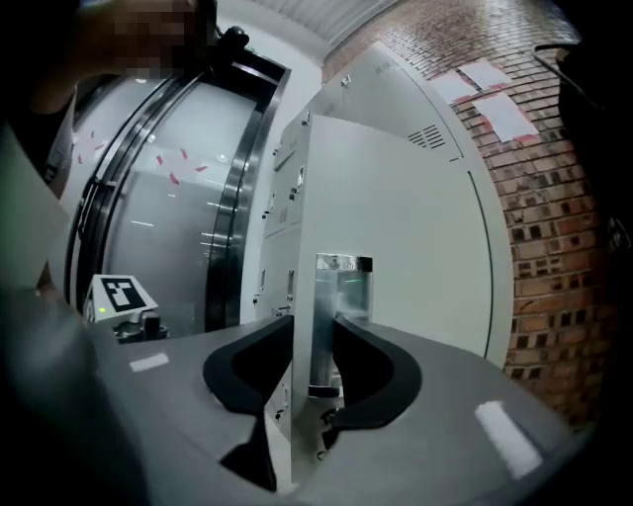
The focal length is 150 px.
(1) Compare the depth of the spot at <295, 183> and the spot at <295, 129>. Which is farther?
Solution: the spot at <295, 129>
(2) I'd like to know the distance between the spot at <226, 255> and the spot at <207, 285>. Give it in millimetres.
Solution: 215 millimetres
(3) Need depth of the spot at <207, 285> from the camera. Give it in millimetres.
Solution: 765 millimetres
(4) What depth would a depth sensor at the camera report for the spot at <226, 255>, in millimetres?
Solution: 813 millimetres
